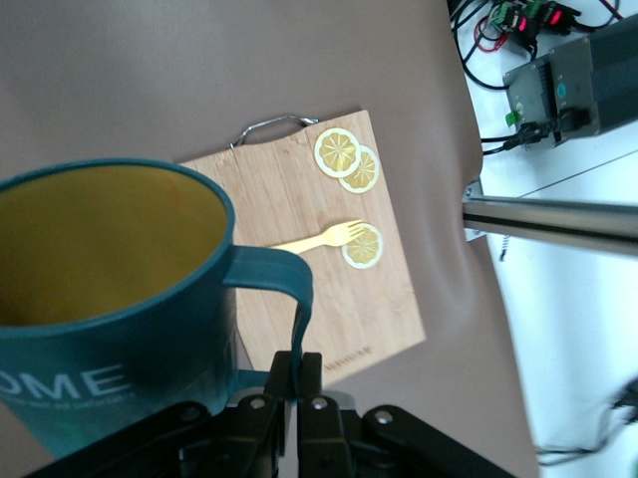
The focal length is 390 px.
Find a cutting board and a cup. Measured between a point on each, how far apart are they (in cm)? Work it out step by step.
Cutting board: at (366, 321), depth ≈ 52.4 cm
Cup: at (123, 266), depth ≈ 15.6 cm
Difference in the image plane ≈ 17.0 cm
Depth difference = 52.4 - 15.6 = 36.8 cm
Total distance = sqrt(difference in the image plane^2 + depth difference^2) = sqrt(17.0^2 + 36.8^2) = 40.5 cm
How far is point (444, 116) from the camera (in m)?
0.518
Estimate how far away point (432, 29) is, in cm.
50.2
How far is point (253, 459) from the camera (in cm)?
8.7
